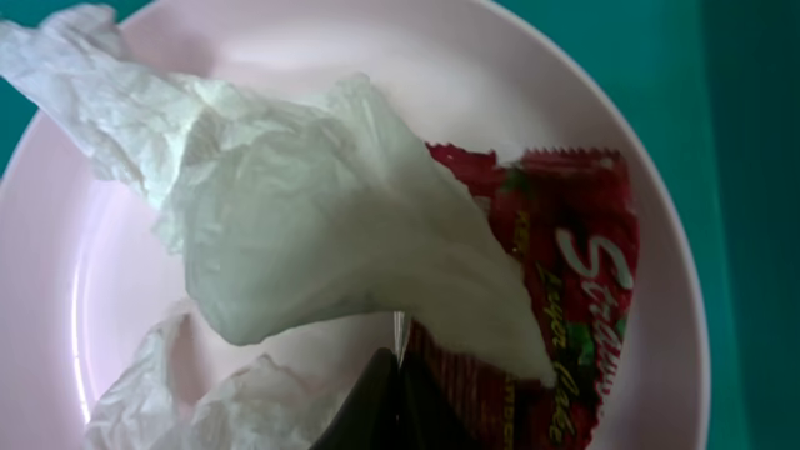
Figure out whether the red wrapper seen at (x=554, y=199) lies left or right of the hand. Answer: right
